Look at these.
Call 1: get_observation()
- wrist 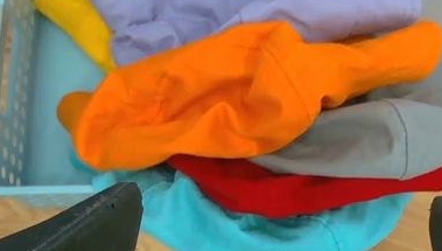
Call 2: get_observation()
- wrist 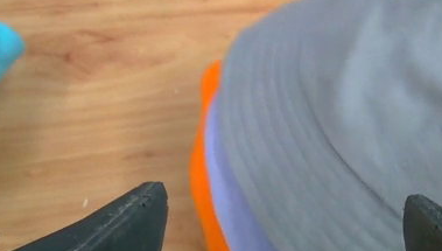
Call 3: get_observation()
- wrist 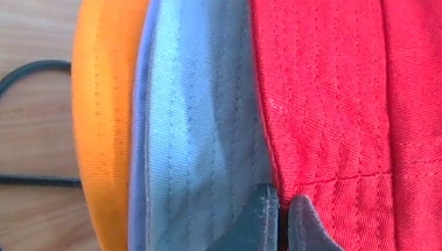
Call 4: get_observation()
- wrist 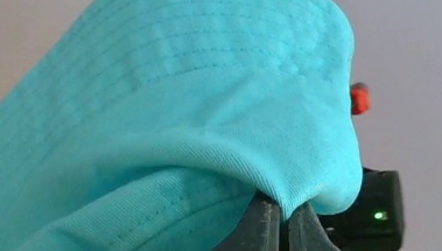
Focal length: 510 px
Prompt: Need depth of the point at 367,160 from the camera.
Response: 86.6 centimeters.

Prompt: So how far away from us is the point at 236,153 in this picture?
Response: 13.0 centimeters.

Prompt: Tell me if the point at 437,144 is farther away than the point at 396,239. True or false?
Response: True.

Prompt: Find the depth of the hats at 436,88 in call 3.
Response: 15.3 centimeters.

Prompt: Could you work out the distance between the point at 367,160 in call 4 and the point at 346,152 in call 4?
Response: 75.6 centimeters.

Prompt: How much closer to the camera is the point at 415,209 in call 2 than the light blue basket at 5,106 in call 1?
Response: 26.1 centimeters.

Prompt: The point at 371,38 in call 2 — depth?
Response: 20.7 centimeters.

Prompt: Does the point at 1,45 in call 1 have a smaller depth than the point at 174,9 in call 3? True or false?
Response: False.

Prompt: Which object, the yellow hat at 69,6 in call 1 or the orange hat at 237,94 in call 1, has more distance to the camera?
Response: The yellow hat.

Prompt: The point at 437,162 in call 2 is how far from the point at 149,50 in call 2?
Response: 34.7 centimeters.

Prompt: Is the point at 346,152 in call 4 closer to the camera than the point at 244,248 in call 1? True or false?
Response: True.

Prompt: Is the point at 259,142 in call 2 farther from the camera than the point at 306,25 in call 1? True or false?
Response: False.

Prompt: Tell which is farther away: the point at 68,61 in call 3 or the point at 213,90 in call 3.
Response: The point at 68,61 in call 3.

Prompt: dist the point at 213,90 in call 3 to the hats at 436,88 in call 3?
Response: 7.1 centimeters.

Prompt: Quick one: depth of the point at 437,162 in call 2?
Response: 18.1 centimeters.

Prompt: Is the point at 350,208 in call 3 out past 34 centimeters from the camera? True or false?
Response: False.

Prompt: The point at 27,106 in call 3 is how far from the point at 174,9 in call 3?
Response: 16.2 centimeters.

